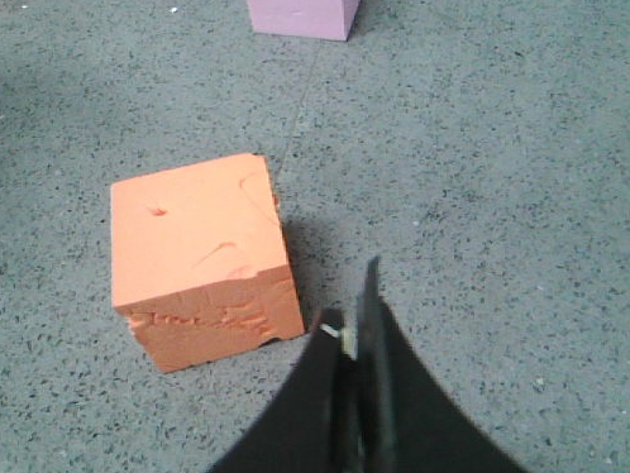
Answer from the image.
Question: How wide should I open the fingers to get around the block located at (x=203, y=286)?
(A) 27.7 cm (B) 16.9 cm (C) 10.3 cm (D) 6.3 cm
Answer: (D)

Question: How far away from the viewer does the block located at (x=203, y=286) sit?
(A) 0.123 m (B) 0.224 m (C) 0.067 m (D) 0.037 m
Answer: (B)

